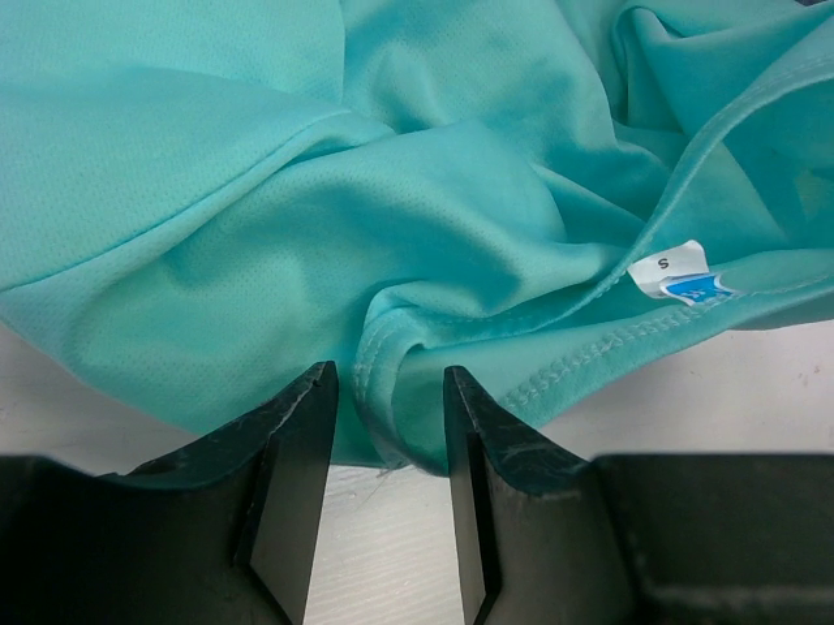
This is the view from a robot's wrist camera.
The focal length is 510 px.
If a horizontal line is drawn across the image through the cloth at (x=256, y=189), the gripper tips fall below it.
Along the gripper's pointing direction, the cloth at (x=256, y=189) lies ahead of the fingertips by 2.5 centimetres.
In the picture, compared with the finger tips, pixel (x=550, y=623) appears lower.
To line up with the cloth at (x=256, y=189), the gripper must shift left.
